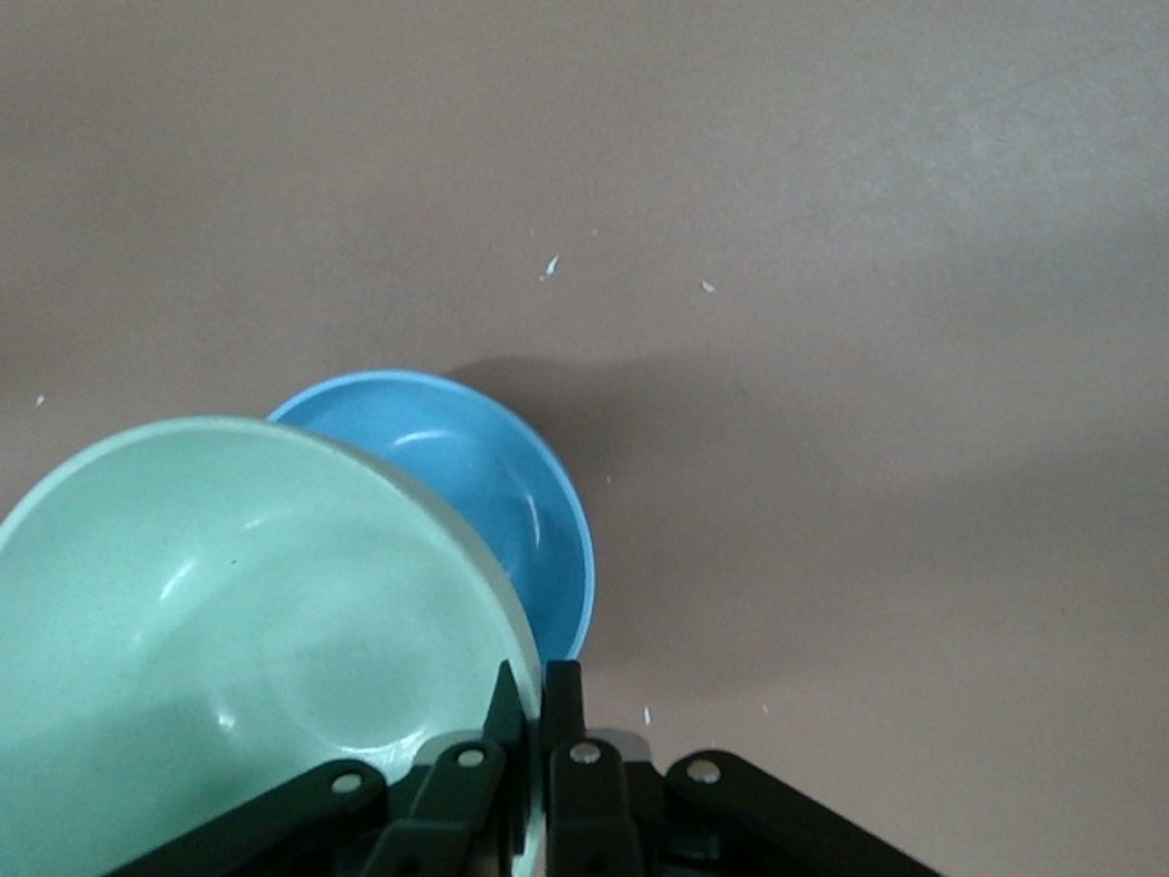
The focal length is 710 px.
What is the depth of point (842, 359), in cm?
26.2
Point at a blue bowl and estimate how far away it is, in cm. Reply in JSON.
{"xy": [505, 507], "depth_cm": 26.4}
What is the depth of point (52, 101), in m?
0.287
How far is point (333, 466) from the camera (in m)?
0.160
